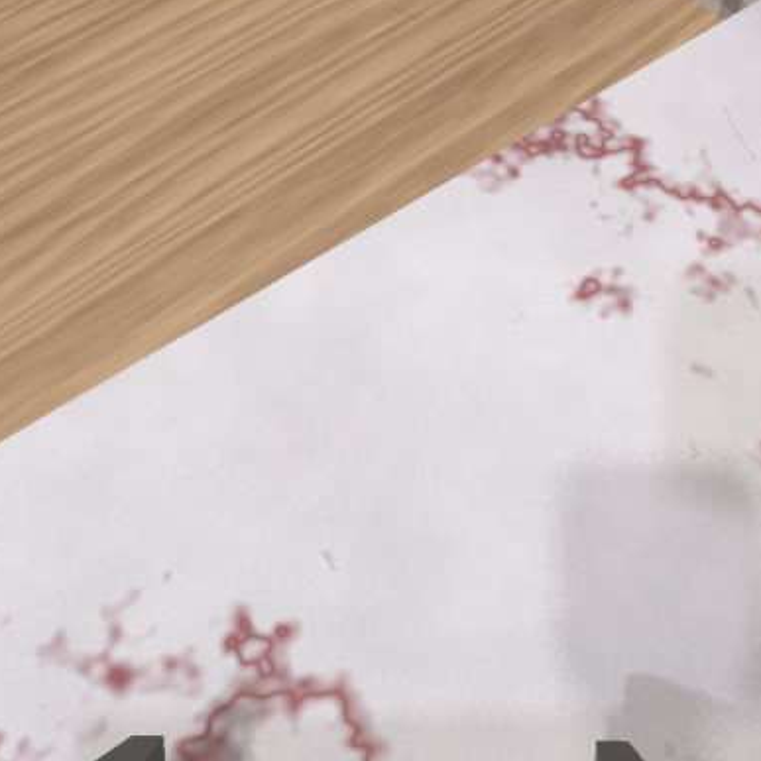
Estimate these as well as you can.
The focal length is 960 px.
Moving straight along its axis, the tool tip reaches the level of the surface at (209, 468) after 2 inches.
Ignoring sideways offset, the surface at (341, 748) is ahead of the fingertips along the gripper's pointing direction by 1 inch.
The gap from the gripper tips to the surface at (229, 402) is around 3 inches.
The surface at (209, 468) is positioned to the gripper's left.
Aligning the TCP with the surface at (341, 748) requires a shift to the left.
